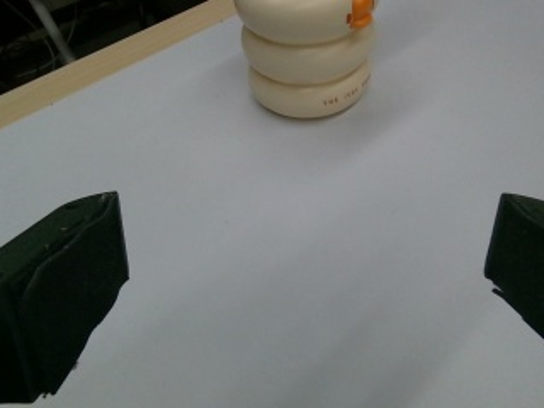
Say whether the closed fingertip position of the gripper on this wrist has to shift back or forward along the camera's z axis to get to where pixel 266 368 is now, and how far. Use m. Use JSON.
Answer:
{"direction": "forward", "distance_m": 0.080}

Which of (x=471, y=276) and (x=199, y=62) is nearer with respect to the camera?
(x=471, y=276)

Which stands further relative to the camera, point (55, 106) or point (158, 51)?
point (158, 51)

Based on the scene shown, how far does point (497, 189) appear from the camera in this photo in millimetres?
243

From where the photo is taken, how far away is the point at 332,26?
0.773ft

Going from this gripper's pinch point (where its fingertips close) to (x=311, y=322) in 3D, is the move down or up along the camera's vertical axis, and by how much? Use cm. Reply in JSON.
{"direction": "down", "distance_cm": 6.3}

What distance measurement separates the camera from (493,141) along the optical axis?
268mm

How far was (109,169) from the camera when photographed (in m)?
0.288

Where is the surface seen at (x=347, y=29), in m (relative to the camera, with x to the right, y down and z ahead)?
(0.050, -0.116, 0.243)

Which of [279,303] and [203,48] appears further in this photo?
[203,48]

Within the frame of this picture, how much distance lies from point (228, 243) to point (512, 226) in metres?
0.178

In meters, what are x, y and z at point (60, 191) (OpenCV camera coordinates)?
(-0.159, -0.010, 0.280)

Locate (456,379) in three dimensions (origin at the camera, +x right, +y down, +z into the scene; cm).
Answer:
(9.1, 8.7, 17.9)

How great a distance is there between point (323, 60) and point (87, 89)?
241 millimetres

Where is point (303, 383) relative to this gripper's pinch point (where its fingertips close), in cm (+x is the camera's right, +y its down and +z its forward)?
(0.3, 8.9, 7.4)

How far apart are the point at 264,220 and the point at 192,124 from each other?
11.8 cm

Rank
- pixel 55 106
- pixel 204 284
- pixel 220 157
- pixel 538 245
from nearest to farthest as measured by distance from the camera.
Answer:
pixel 538 245 → pixel 204 284 → pixel 220 157 → pixel 55 106

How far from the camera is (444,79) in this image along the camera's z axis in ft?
1.036

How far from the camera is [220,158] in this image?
284 mm

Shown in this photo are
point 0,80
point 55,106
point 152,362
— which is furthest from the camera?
point 0,80

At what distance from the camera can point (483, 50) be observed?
1.100 feet

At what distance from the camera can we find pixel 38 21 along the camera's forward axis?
1601 mm

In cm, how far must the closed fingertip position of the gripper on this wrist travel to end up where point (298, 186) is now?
15.0

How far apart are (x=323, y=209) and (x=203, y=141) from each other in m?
0.116

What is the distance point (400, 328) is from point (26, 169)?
0.299 m

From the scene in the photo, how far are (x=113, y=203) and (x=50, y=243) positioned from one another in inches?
0.79

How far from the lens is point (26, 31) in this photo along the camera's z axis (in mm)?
1613
